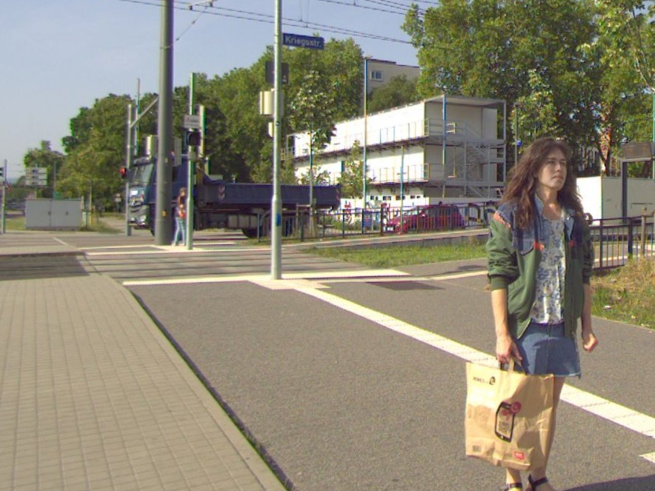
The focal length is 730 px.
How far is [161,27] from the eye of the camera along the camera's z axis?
23.5 meters

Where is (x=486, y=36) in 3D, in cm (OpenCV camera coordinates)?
(1272, -1627, 5713)

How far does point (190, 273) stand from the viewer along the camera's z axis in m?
13.8

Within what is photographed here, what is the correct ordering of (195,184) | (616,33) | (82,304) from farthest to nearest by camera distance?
(195,184)
(616,33)
(82,304)

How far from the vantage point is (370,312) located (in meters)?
8.95

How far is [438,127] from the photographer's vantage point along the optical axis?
165 feet

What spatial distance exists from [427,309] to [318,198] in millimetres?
24584

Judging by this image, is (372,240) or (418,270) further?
(372,240)

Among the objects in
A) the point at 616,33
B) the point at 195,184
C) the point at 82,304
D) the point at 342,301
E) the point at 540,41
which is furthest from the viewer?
the point at 540,41

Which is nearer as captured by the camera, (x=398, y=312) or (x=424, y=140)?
(x=398, y=312)

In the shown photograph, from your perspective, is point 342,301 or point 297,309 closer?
point 297,309

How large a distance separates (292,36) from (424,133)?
116 feet

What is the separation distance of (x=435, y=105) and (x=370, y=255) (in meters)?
34.5

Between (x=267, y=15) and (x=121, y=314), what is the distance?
230 inches

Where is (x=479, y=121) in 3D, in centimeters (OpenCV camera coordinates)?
(1087, -855, 5141)

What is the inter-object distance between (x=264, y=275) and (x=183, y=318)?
14.6 ft

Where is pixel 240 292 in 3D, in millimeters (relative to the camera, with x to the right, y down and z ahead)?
(-1126, 594, 10406)

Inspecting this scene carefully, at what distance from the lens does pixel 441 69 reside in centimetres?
6279

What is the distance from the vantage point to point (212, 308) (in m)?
9.06

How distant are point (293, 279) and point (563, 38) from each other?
6300cm

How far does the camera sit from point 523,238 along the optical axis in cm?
316

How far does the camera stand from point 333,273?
43.4 feet

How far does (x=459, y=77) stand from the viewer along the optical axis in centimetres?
6732
